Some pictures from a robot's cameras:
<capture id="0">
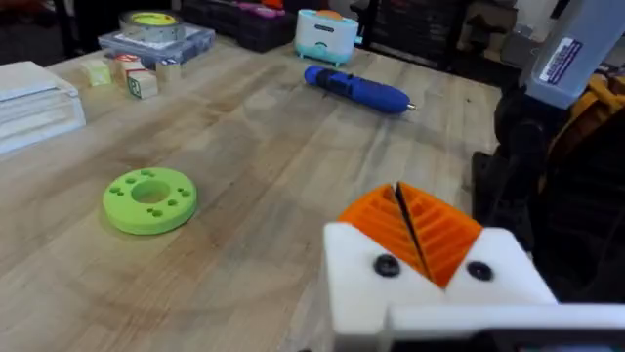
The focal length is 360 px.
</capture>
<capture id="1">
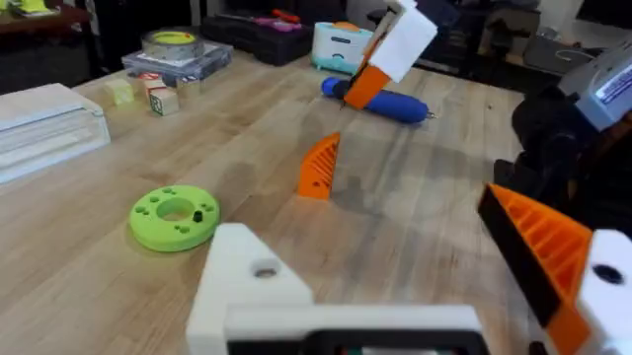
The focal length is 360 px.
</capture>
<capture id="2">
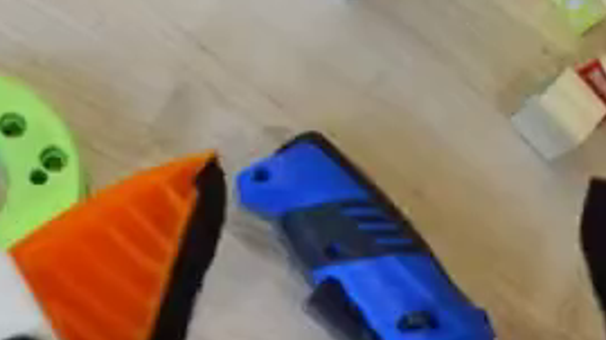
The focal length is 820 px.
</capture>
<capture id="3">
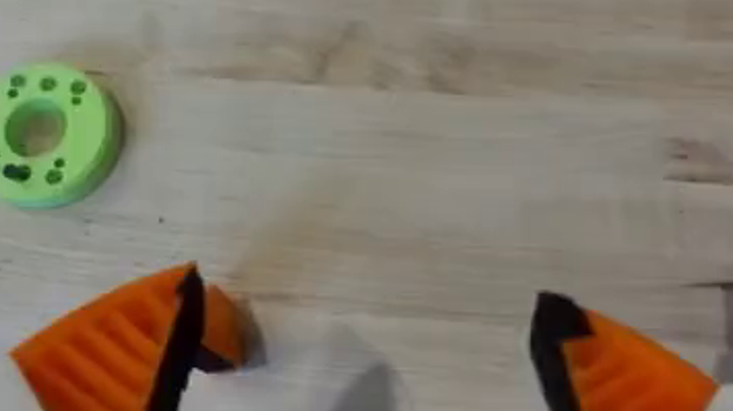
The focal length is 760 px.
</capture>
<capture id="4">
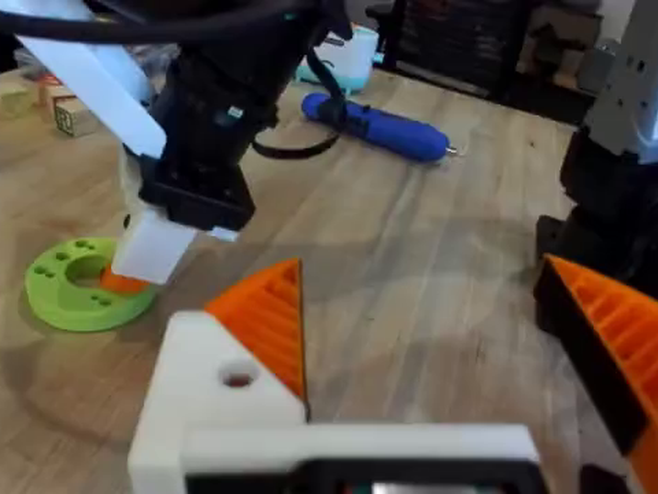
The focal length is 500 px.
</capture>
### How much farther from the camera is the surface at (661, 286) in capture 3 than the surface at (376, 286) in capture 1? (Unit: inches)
2.2

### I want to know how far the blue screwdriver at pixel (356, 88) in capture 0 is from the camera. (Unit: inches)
25.5

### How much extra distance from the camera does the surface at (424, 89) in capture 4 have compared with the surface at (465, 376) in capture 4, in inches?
20.9

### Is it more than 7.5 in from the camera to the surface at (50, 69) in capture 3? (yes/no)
yes

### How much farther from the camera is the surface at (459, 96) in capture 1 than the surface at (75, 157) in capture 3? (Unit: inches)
14.2

